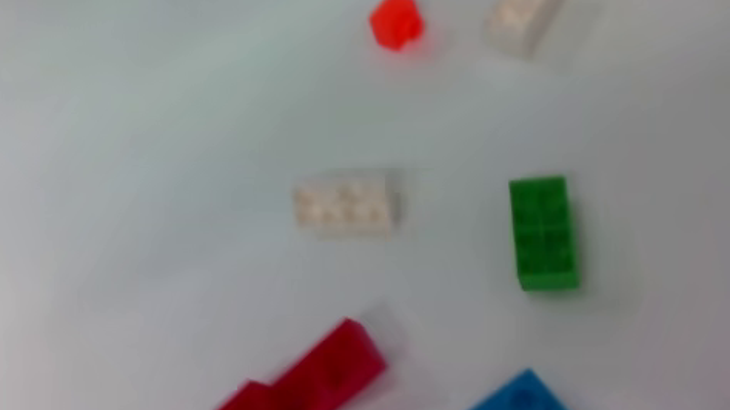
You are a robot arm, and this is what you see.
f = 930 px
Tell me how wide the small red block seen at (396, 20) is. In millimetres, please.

20

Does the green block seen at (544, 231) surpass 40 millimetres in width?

no

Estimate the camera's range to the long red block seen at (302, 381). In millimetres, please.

268

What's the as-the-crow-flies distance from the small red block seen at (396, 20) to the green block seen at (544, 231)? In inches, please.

3.8

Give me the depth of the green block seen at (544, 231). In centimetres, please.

26.9

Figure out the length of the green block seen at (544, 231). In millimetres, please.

34

